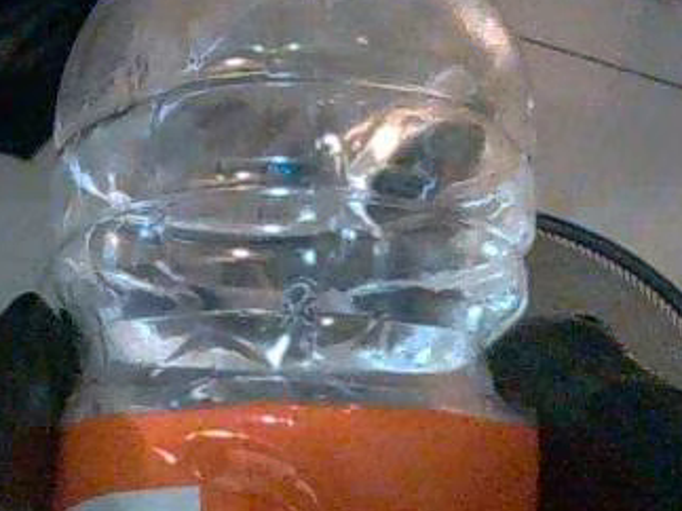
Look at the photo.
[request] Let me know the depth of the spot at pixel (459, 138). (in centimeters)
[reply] 8.9cm or so.
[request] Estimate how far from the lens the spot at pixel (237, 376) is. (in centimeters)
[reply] About 7.5cm.
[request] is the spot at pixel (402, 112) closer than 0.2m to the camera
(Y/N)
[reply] Y
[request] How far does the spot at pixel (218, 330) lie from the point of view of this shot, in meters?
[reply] Maybe 0.079m.
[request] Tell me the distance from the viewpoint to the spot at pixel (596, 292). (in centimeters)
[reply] Looks like 40.9cm.
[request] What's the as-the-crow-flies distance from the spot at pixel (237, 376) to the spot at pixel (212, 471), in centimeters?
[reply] Around 0.9cm.
